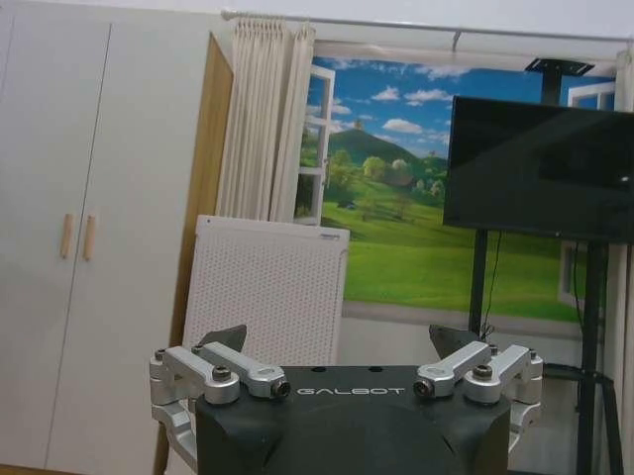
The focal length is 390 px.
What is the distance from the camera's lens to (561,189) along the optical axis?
5.361ft

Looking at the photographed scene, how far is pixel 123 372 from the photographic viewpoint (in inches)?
56.53

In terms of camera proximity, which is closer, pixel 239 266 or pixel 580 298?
pixel 239 266

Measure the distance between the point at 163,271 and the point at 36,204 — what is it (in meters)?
0.567

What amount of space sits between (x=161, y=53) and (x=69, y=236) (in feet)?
2.573

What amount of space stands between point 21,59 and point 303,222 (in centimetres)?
131.5

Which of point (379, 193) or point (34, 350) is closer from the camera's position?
point (34, 350)

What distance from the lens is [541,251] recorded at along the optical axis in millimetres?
1867

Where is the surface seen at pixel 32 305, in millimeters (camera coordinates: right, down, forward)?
(-1077, 233, 1463)

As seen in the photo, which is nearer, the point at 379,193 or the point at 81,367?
the point at 81,367

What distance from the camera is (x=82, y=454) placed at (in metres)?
1.425

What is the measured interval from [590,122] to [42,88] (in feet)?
7.338

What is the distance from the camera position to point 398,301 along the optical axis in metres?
1.890

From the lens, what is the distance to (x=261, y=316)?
1392 mm

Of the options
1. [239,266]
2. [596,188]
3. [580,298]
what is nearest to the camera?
[239,266]

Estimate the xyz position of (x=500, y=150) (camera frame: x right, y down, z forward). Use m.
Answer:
(0.775, -0.393, 1.643)

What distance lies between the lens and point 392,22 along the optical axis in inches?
74.19

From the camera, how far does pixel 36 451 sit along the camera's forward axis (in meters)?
1.433

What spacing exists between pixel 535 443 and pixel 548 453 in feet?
0.237

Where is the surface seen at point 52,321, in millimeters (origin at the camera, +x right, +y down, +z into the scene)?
(-998, 292, 1457)

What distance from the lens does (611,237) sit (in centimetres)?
162.2

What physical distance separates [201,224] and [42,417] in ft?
3.060

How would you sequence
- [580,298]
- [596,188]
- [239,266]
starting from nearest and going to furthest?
[239,266]
[596,188]
[580,298]
